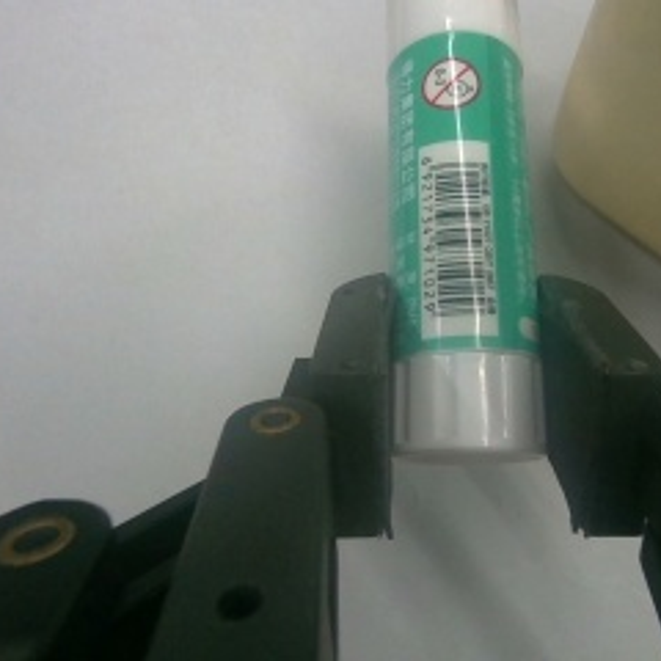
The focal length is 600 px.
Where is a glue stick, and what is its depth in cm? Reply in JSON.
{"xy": [466, 395], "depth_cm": 9.1}
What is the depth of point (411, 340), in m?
0.096
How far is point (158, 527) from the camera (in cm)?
6.7
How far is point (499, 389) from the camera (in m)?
0.092
